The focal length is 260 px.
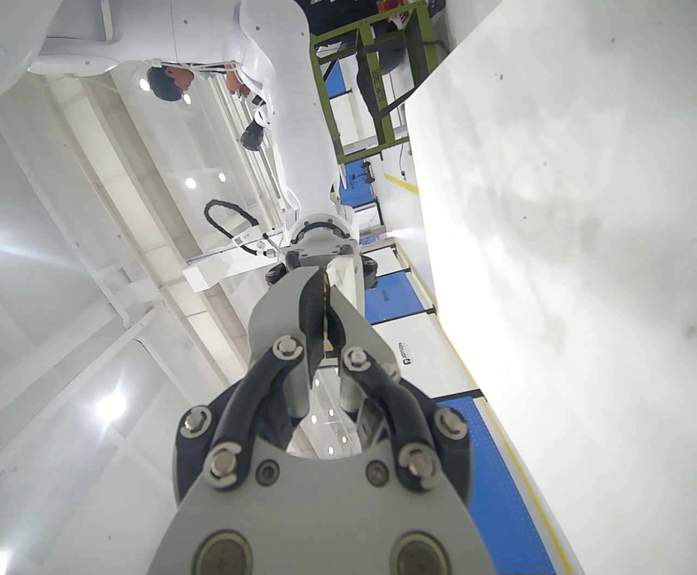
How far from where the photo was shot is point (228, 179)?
4.977 m

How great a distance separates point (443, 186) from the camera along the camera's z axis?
46.2 centimetres

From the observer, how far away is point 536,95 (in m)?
0.197

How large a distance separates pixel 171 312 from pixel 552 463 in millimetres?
4051

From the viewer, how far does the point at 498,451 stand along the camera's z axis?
1.939 meters

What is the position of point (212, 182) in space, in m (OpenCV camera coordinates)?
(-2.106, -1.947, 4.627)

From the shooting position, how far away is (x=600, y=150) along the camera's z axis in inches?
6.11

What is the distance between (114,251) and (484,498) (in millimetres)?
4364

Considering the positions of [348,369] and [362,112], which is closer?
[348,369]

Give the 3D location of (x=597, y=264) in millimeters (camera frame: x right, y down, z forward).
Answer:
(201, -19, 183)

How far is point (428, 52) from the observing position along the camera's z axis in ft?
4.352

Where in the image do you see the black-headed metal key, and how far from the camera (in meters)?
[310,321], 0.112 meters

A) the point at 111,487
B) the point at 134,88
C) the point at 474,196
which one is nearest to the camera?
the point at 474,196

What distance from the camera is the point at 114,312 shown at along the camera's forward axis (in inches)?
111.10

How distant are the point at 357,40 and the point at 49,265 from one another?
10.619 feet

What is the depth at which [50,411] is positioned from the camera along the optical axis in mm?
1987

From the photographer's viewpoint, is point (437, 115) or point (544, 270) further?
point (437, 115)

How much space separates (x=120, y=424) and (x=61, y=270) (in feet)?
5.467
